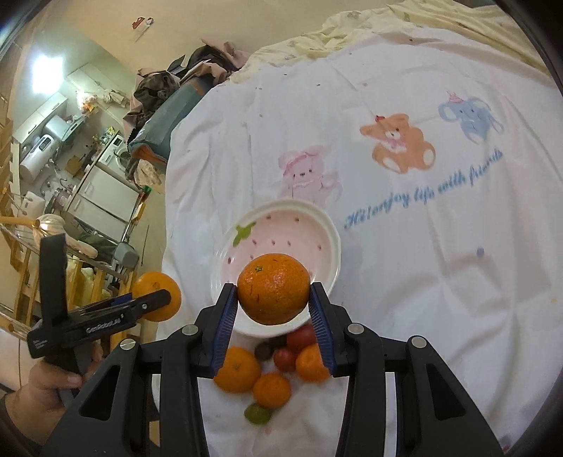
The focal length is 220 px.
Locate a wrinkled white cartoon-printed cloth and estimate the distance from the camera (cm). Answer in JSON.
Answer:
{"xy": [439, 281], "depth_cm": 17.9}

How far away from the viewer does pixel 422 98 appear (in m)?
0.268

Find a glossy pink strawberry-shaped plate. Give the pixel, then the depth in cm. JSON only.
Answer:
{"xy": [330, 246], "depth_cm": 26.0}

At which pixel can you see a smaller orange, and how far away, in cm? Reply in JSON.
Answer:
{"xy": [274, 289], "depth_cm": 10.0}

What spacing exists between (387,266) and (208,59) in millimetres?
1276

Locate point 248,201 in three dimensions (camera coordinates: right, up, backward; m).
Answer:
(-0.044, 0.059, -0.386)

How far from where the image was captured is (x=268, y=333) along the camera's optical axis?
0.232m

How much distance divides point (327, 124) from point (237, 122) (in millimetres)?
298

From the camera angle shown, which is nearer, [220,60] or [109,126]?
[220,60]

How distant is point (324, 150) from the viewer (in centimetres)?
34.7

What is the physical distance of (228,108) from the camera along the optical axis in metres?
0.608

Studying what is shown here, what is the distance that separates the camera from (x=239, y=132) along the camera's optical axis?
0.520 meters

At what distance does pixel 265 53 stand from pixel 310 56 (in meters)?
0.210

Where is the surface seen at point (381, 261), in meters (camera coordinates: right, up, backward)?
(0.121, -0.030, -0.219)

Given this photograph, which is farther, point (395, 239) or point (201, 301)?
point (201, 301)

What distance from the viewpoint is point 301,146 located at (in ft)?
1.258

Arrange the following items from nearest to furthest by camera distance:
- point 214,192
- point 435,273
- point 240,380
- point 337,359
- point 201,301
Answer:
point 337,359
point 435,273
point 240,380
point 201,301
point 214,192

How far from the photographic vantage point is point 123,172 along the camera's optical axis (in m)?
2.186

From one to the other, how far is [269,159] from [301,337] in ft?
1.075

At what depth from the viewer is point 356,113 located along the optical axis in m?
0.341
